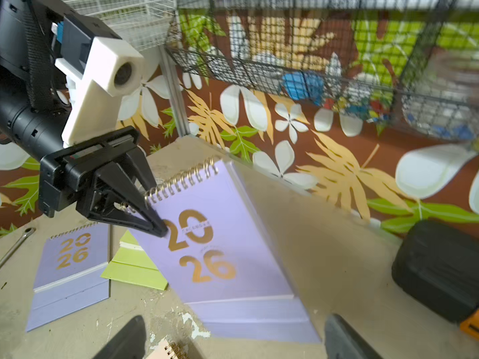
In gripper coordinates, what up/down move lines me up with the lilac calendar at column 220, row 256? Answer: 2.7 in down
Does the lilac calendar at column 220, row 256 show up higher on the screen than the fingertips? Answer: yes
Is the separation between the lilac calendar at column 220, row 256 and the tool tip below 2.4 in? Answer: no
